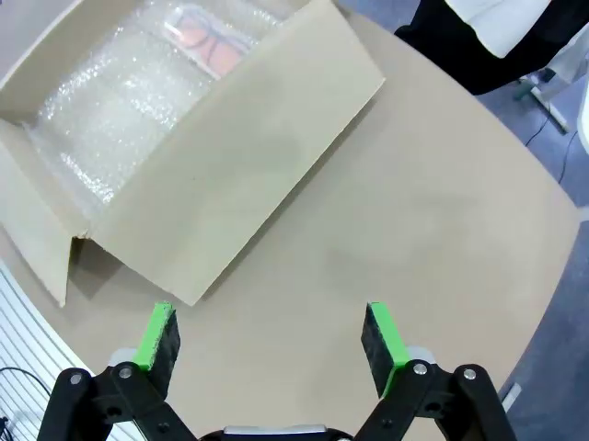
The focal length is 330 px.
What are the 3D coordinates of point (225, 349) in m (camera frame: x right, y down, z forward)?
(-0.075, 0.133, 0.339)

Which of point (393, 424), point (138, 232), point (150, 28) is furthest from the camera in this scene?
point (150, 28)

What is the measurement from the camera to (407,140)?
1.241ft

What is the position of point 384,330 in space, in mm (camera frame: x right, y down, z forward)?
(32, 37, 114)

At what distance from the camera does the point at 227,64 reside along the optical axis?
35.0cm

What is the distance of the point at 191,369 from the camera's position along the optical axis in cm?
33.4

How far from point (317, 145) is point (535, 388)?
1621mm

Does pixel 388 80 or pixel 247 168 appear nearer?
pixel 247 168

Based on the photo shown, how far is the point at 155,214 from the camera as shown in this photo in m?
0.28

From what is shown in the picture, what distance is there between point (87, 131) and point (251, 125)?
0.23m

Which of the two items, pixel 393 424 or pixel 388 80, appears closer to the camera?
pixel 393 424

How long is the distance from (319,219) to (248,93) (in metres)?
0.15

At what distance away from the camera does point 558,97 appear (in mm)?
1333

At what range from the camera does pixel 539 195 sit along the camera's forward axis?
0.38 meters

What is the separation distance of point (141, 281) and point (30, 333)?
0.732 ft

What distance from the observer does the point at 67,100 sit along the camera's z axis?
0.36 meters

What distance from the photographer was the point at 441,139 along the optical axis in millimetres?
382

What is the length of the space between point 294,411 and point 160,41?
498mm

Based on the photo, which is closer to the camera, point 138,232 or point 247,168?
point 138,232

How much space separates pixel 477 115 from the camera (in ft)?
1.28

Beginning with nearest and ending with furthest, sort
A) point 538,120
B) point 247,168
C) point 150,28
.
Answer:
point 247,168 → point 150,28 → point 538,120

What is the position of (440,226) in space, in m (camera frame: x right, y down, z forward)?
(0.171, -0.001, 0.367)

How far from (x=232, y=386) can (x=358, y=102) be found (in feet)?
1.13
